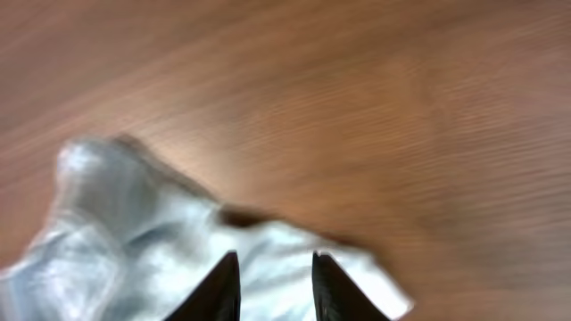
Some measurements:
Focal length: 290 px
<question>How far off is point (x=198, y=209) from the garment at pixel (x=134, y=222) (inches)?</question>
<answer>2.1</answer>
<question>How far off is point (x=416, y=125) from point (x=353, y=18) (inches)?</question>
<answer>2.5</answer>
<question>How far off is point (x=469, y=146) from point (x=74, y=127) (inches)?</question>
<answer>9.8</answer>
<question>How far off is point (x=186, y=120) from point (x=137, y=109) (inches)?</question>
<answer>1.5</answer>
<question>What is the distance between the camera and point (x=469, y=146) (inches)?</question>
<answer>5.4</answer>
